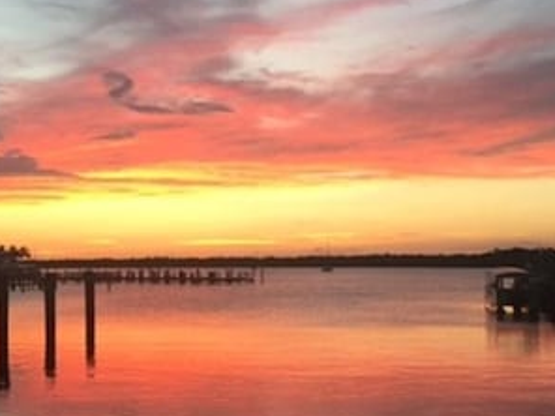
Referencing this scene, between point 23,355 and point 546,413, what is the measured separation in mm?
26780

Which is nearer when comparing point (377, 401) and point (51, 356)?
point (377, 401)

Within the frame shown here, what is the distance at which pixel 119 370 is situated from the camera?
40.0m

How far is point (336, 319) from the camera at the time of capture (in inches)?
2997

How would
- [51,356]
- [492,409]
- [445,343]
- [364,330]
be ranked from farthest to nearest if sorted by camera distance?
1. [364,330]
2. [445,343]
3. [51,356]
4. [492,409]

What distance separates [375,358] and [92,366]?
35.3 ft

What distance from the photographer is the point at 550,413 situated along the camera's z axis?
27.7 m

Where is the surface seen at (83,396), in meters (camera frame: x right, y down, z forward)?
(-5.45, 5.29, 31.55)

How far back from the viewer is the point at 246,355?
45.7m

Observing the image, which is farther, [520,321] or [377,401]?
[520,321]

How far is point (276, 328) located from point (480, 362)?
23495 millimetres

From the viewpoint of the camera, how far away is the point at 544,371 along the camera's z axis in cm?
3890

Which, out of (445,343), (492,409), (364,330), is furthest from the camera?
(364,330)

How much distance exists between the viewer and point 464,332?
6124 cm

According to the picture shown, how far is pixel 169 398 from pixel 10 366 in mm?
13528

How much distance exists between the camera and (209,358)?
44.1 meters

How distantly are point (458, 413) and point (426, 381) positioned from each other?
7869mm

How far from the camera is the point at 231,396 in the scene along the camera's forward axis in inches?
1220

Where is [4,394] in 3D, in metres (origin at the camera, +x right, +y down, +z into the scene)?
(-7.82, 5.35, 32.07)

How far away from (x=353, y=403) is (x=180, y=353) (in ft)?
62.2

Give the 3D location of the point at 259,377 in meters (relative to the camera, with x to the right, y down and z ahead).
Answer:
(-0.57, 5.44, 36.39)

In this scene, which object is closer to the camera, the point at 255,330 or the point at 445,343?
the point at 445,343

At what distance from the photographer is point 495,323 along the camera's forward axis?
68686mm
